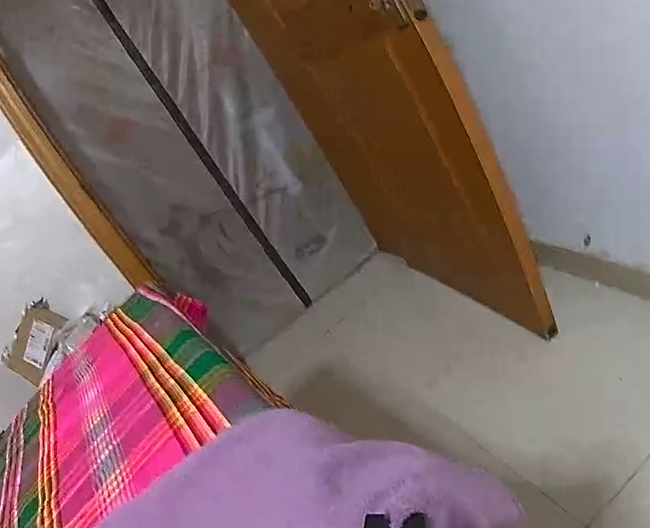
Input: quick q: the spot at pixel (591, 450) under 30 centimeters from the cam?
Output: No
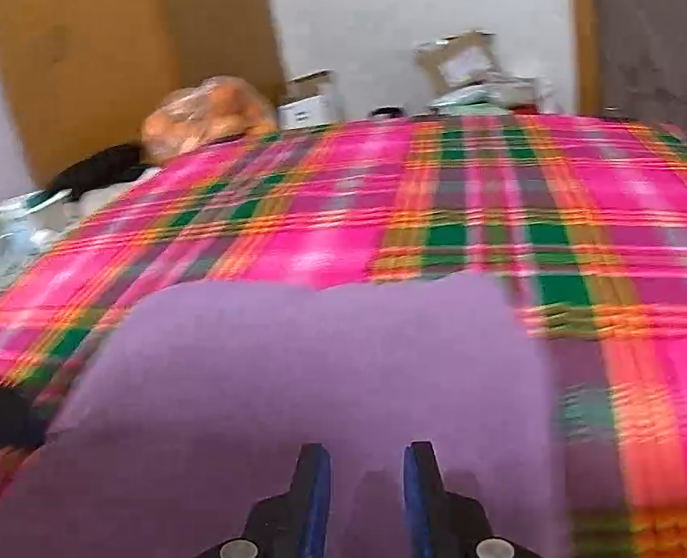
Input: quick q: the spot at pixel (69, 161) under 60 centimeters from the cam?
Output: No
